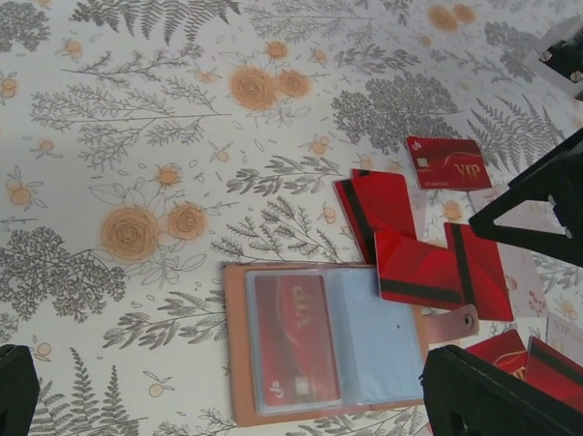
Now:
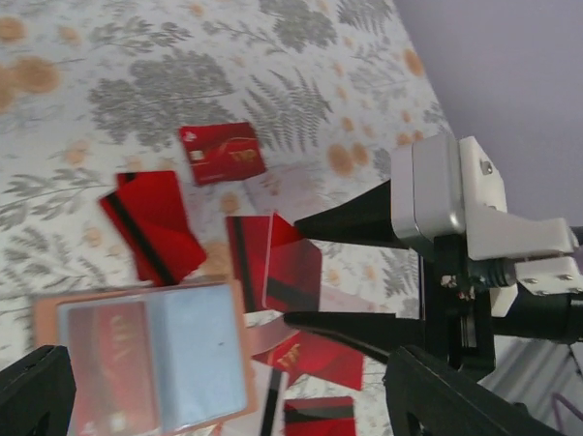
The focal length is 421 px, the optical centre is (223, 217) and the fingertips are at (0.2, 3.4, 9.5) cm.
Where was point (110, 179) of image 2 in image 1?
[346, 171]
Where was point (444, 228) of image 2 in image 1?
out of view
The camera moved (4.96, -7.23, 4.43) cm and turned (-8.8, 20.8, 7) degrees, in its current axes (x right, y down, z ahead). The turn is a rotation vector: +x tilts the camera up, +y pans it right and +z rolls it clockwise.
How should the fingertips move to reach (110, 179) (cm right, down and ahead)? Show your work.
Match in image 1: (346, 171)
Lens distortion: small
With the camera's turn undone = (346, 171) rotated by (8.8, -20.8, -7) degrees = (181, 101)
Shift in y = 101 - 179 = -78 px
Pixels from centre = 101 - 217 = -116 px
Depth = (focal length * move down - pixels from centre * move ahead) / shift = (421 * (-7.23) - (-116) * 4.43) / (-78) = (-3043.83 - (-513.88)) / (-78) = -2529.95 / (-78) = 32.4 cm
Right of the camera = (x - centre x) * depth / focal length = (110 - 223) * 32.4 / 421 = -8.7 cm
Down from the camera = (y - centre y) * depth / focal length = (179 - 217) * 32.4 / 421 = -2.9 cm
From the fingertips = (right, down, depth) - fingertips = (-8.7, -2.9, 32.4) - (0.2, 3.4, 9.5) = (-8.9, -6.3, 22.9) cm
If I closed now, would that point be between the fingertips? no
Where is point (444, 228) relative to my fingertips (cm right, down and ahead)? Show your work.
Match in image 1: out of view, so can't triangulate
Depth by eye ≈ 15.2 cm
Right of the camera = (x - centre x) * depth / focal length = (444 - 223) * 15.2 / 421 = 8.0 cm
Down from the camera = (y - centre y) * depth / focal length = (228 - 217) * 15.2 / 421 = 0.4 cm
From the fingertips = (right, down, depth) - fingertips = (8.0, 0.4, 15.2) - (0.2, 3.4, 9.5) = (7.8, -3.0, 5.7) cm
If I closed now, would that point be between the fingertips? no
